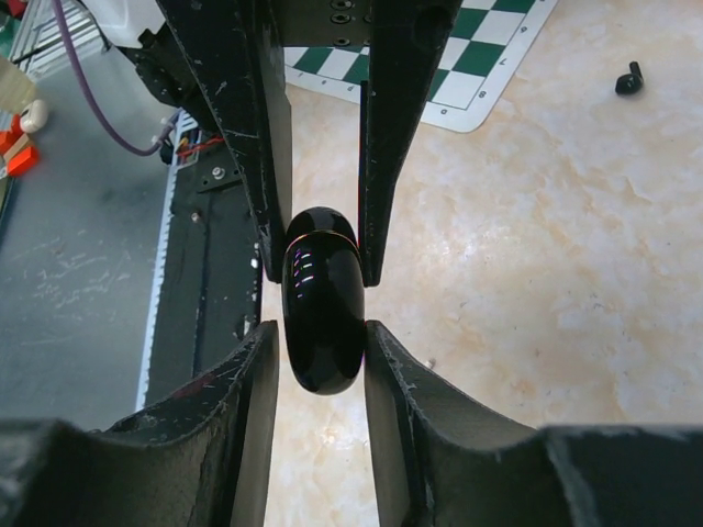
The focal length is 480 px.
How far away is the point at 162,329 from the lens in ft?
1.50

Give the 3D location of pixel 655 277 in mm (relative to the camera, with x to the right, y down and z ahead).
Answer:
(197, 9, 314)

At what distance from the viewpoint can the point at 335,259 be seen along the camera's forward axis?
0.411ft

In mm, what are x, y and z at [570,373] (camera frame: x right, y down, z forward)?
(142, 72, 311)

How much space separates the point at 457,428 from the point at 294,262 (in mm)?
68

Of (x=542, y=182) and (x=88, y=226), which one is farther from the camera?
(x=88, y=226)

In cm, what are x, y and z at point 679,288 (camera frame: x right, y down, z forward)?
(20.8, 1.6, 30.6)

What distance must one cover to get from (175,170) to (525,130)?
1.248ft

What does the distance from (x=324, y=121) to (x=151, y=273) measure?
24.3cm

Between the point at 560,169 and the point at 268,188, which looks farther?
the point at 560,169

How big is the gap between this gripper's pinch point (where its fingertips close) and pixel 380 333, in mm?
25

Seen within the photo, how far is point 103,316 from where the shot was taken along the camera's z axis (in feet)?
1.64

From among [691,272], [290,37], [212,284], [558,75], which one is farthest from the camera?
[212,284]

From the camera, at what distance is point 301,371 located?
0.13 meters

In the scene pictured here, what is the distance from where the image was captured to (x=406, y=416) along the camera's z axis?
81 mm

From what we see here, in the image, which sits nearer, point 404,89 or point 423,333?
point 404,89

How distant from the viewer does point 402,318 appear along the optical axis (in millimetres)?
372

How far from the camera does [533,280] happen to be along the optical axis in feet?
1.13

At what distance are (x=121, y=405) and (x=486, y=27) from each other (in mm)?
498

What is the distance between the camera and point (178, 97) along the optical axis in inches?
18.39

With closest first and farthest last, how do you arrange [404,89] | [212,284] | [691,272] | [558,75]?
[404,89], [691,272], [558,75], [212,284]

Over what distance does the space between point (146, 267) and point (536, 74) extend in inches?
16.67

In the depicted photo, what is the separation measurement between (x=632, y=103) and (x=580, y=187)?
79mm

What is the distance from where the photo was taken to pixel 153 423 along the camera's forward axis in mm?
72

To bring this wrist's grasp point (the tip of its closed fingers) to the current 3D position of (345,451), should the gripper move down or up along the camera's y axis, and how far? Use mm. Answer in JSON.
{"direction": "down", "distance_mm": 117}

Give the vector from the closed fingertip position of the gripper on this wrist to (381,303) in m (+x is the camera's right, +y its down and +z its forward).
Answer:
(0.033, 0.011, 0.235)

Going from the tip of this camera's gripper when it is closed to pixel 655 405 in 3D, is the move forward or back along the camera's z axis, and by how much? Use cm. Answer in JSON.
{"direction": "forward", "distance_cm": 13.8}
